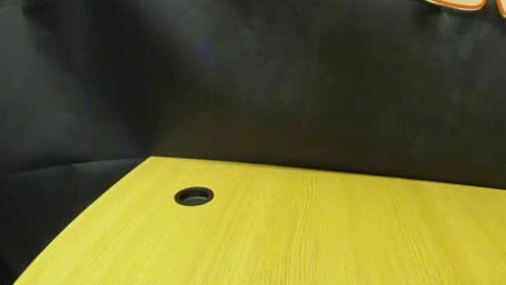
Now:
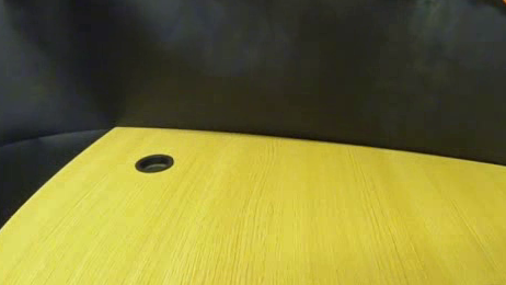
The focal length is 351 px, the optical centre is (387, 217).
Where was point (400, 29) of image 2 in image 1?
[434, 58]
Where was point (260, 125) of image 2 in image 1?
[298, 157]
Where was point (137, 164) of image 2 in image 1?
[176, 197]
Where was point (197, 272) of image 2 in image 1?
out of view
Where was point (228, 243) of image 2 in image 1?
[275, 278]
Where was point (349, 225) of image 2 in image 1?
[395, 258]
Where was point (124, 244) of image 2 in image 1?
[168, 278]
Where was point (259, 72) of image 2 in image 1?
[296, 104]
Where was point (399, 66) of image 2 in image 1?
[434, 96]
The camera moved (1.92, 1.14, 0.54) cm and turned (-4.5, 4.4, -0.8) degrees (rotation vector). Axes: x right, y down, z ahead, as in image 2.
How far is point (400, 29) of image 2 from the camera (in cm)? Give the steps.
Match in image 1: (434, 58)
Lens distortion: too large to triangulate
Depth by eye ≈ 44.3 cm
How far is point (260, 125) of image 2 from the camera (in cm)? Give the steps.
Match in image 1: (298, 157)
Lens distortion: too large to triangulate
Depth by eye ≈ 49.3 cm
